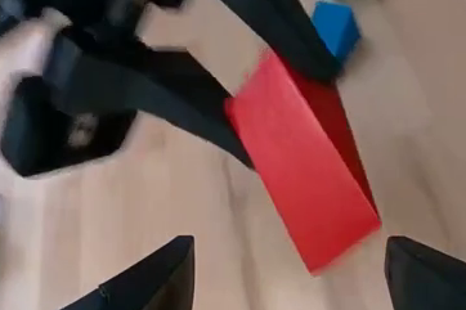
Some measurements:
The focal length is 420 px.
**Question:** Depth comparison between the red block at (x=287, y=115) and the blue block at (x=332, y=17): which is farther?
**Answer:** The blue block

